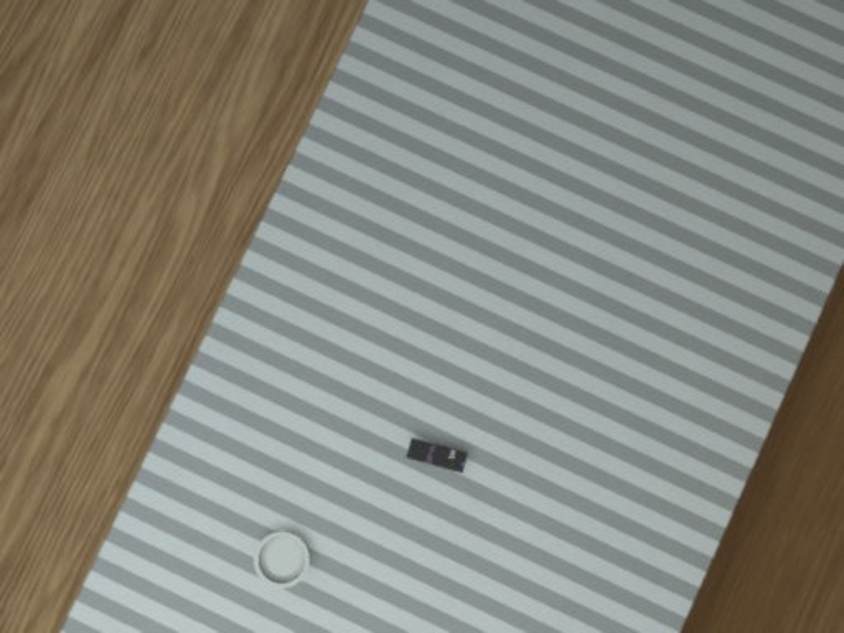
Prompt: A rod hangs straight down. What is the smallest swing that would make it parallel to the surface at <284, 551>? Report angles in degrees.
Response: 89

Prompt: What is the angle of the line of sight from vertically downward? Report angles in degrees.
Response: 5

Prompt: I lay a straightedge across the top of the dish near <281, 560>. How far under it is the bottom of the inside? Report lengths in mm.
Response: 10

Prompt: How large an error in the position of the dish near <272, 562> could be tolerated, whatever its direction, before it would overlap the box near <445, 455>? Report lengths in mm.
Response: 136

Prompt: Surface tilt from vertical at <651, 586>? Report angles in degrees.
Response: 90

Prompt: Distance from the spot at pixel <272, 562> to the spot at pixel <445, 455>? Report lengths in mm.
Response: 211

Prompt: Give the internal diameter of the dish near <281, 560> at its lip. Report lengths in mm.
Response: 48

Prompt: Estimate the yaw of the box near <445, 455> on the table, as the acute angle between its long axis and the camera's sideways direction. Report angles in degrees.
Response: 15

